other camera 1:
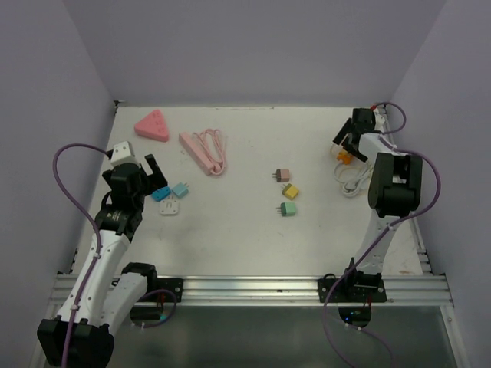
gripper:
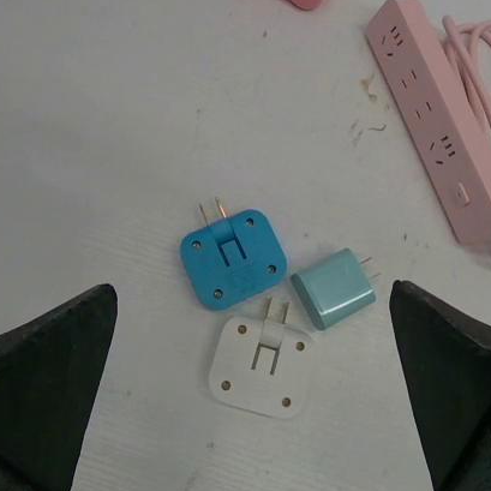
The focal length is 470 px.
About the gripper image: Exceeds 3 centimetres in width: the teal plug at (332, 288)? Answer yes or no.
yes
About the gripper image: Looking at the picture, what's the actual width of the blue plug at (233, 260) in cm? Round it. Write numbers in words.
six centimetres
